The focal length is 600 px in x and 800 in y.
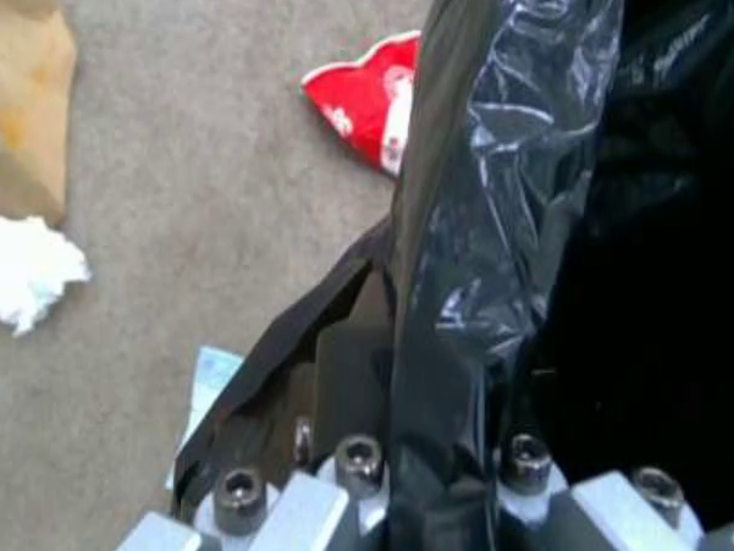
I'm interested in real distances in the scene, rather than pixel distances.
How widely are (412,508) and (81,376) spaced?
1.131ft

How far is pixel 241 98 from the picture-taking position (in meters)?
0.495

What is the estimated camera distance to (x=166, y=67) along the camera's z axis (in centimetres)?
47.7

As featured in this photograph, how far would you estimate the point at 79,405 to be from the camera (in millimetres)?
371

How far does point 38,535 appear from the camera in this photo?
33.9 cm

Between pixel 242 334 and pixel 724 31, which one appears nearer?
pixel 724 31

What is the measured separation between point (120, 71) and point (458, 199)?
16.84 inches

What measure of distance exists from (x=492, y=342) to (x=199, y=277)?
1.185 feet

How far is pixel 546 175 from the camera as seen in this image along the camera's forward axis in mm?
106

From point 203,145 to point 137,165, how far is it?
5.2 cm

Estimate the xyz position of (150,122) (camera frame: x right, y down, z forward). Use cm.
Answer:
(-16.6, -8.8, 45.7)

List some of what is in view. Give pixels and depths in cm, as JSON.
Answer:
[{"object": "black plastic bag", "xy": [496, 178], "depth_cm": 10.4}]

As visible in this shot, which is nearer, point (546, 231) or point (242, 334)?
point (546, 231)

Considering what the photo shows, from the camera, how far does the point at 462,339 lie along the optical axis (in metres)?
0.097

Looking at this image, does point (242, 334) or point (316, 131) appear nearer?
point (242, 334)

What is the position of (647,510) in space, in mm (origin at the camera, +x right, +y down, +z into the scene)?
(39, 24, 82)

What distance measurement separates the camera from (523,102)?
0.109 m

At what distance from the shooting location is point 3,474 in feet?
1.123
